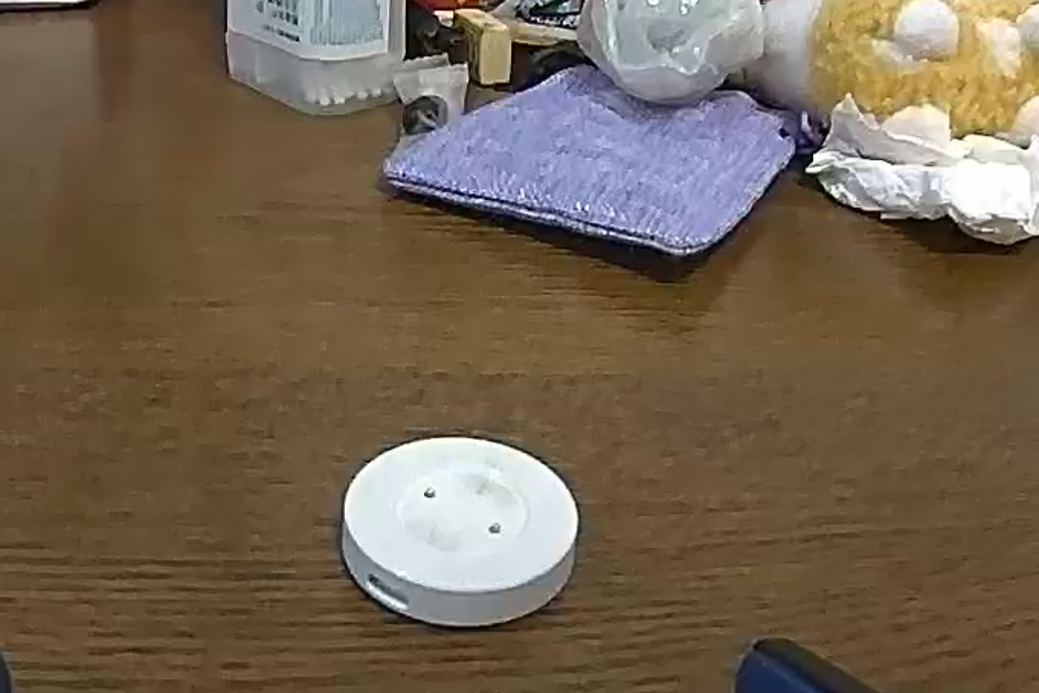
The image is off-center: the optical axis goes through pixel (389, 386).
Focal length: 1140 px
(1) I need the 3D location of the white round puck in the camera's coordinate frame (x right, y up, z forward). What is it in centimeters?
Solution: [1.5, -2.7, 19.2]
